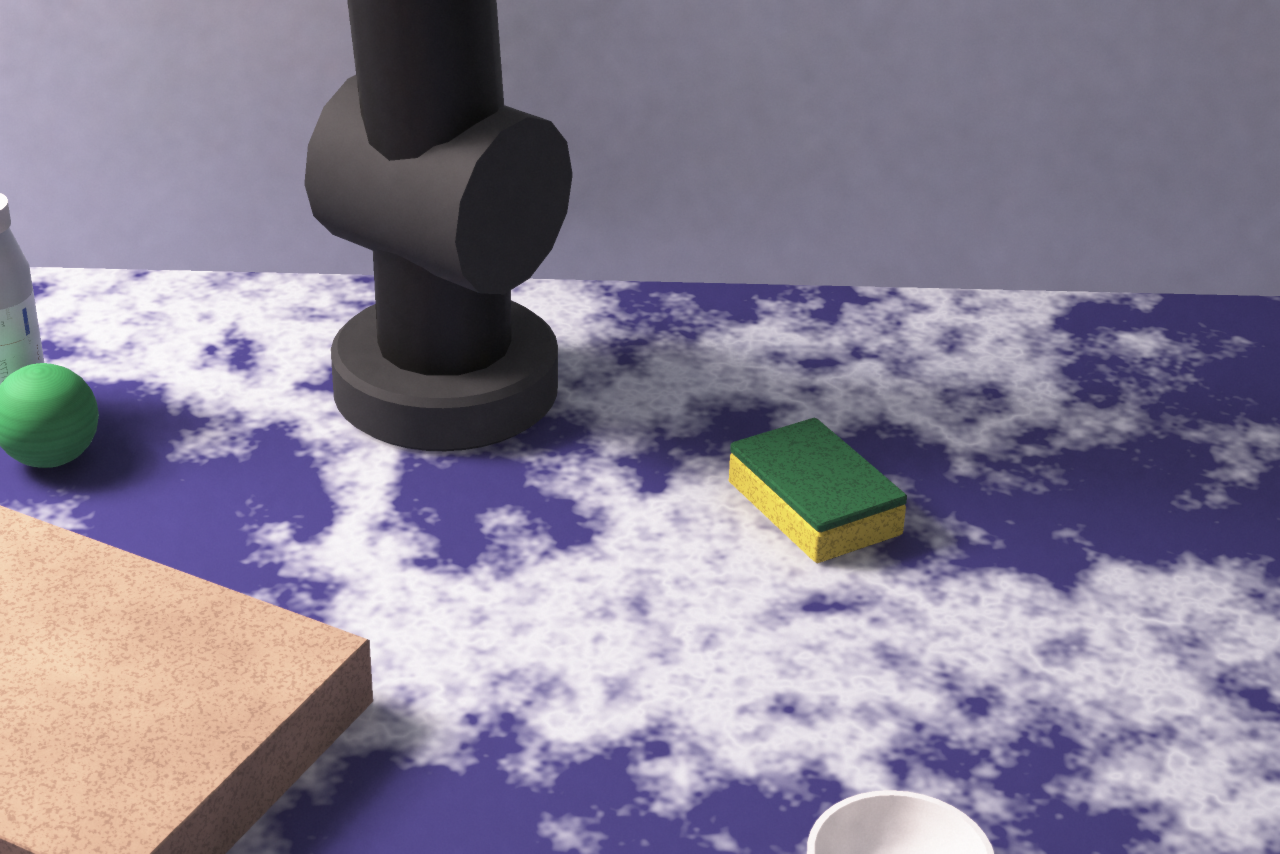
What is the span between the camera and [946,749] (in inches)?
38.34

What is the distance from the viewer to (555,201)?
1152mm

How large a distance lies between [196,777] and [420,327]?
1.124ft

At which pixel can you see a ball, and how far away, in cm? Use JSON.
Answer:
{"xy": [46, 415], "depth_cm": 111.5}

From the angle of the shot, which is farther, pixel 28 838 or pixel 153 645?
pixel 153 645

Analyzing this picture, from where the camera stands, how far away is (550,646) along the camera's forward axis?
1030 mm

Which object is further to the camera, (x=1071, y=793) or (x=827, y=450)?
(x=827, y=450)

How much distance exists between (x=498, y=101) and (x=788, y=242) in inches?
11.01

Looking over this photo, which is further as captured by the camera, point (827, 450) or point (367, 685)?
point (827, 450)

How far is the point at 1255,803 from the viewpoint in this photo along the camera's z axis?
3.110 feet

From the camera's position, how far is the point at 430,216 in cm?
109.4

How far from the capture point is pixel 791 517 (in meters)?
1.099

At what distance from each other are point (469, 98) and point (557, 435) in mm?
207

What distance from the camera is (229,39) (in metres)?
1.254

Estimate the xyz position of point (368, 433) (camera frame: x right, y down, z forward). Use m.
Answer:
(-0.152, 0.004, 1.177)

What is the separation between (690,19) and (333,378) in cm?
30.0

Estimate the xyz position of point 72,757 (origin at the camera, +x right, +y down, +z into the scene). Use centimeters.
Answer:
(-24.3, 14.1, 89.9)

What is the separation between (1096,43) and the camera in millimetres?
1252
